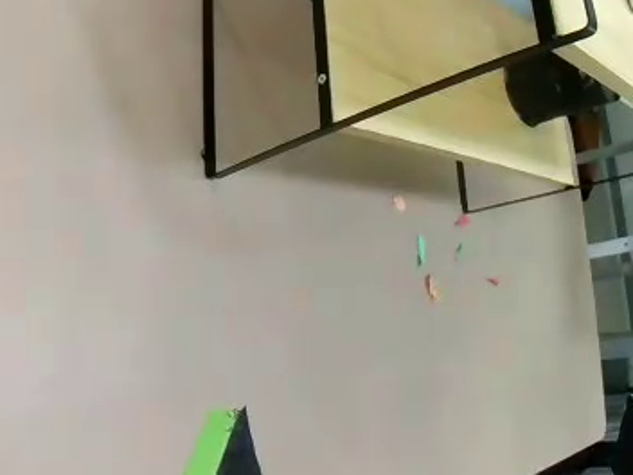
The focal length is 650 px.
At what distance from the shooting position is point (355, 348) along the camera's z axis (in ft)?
2.178

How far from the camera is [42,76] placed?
1.561 feet

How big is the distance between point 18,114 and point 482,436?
65.4 centimetres

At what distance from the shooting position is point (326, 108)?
1.524 feet

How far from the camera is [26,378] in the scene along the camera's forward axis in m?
0.432

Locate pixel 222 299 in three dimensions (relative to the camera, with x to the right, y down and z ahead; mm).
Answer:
(-83, 54, 564)

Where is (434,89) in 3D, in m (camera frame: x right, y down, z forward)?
(0.073, -0.093, 0.395)

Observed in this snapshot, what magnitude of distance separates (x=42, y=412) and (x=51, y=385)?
0.069 ft

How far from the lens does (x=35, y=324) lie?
1.460 ft

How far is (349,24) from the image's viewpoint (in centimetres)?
49.1

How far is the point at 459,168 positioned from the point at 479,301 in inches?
7.06

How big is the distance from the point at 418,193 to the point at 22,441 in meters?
0.531

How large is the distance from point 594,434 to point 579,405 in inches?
3.21

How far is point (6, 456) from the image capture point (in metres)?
0.410

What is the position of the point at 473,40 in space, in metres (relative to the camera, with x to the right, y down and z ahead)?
(0.155, -0.198, 0.619)

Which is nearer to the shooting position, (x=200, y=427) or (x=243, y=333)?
(x=200, y=427)

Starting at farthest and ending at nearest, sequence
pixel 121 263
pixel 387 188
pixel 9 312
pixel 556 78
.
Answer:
1. pixel 387 188
2. pixel 556 78
3. pixel 121 263
4. pixel 9 312

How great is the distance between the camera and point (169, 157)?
55.1cm

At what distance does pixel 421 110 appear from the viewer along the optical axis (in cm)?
53.7

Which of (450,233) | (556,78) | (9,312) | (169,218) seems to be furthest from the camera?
(450,233)

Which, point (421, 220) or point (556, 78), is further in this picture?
point (421, 220)

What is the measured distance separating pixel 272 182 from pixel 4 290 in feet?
0.921

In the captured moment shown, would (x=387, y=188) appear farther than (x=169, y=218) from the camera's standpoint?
Yes
